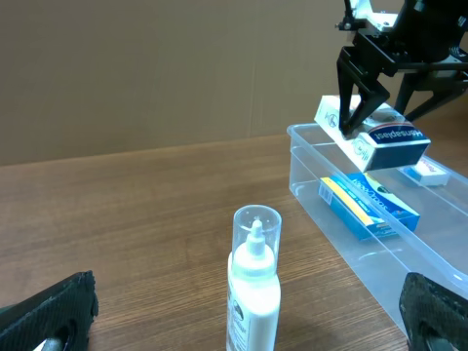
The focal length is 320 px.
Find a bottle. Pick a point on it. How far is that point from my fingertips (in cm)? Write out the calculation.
Where the fingertips would meet: pixel (247, 288), depth ~ 9.5 cm
Bottle: pixel (251, 307), depth ~ 18.3 cm
Ahead = object depth - fingertip depth = 18.3 - 9.5 = 8.8 cm
Right of the fingertips ~ 0.1 cm
Down from the fingertips ~ 4.2 cm
Distance = sqrt(ahead**2 + right**2 + down**2) = sqrt(8.8**2 + 0.1**2 + 4.2**2) = 9.8 cm
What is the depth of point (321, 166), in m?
0.384
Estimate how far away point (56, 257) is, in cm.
35.0
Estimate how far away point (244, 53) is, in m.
0.576
